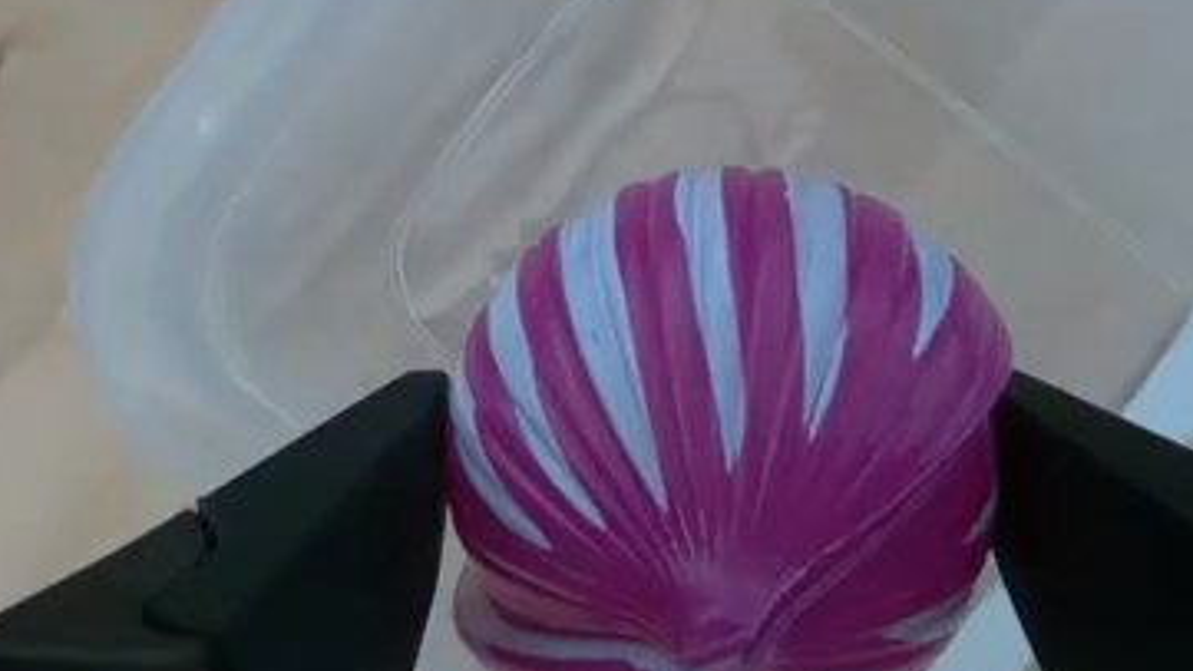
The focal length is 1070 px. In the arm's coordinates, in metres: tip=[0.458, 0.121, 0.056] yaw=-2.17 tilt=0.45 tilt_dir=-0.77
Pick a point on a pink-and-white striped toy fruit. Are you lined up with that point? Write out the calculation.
Pink-and-white striped toy fruit: at (731, 378)
Where the gripper would land: (725, 427)
Gap right in the picture: about -0.004 m
Gap up in the picture: about 0.006 m
Picture right, in the arm's axes = (cos(yaw), sin(yaw)) = (cos(-2.17), sin(-2.17)) = (-0.564, -0.826)
Picture up, in the arm's axes = (-sin(yaw), cos(yaw)) = (0.826, -0.564)
Move = gap right * picture right + gap up * picture up = -0.004 * (-0.564, -0.826) + 0.006 * (0.826, -0.564) = (0.007, 0.000) m
Goal = tip + move = (0.458, 0.121) + (0.007, 0.000) = (0.465, 0.121) m
Length of the move = sqrt(0.007^2 + 0.000^2) = 0.007 m
Lined up (within 0.02 m)? 0.007 < 0.02, so yes
